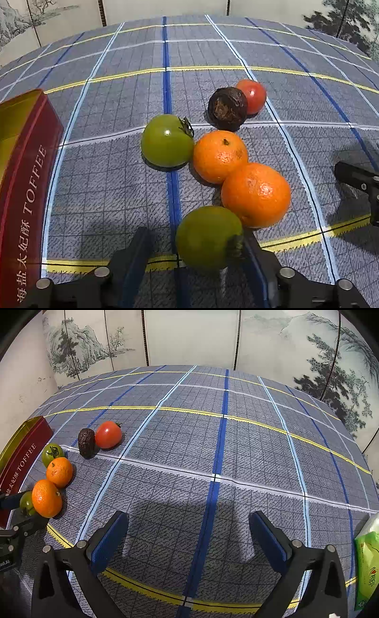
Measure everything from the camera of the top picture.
- Depth to the dark fruit at (x=227, y=108), please.
- 6.4 in
- Is the green tomatoes at (x=167, y=144) set back farther from the camera than the spot at (x=365, y=163)?
- No
- need distance the green tomatoes at (x=167, y=144) to the oranges at (x=255, y=195)
- 2.5 in
- What is the depth value of the spot at (x=136, y=100)?
- 8.1 in
- Guess how far the oranges at (x=255, y=195) is from the lens.
- 3.9 in
- Farther one, the spot at (x=141, y=114) or the toffee tin at (x=24, y=186)?
- The spot at (x=141, y=114)
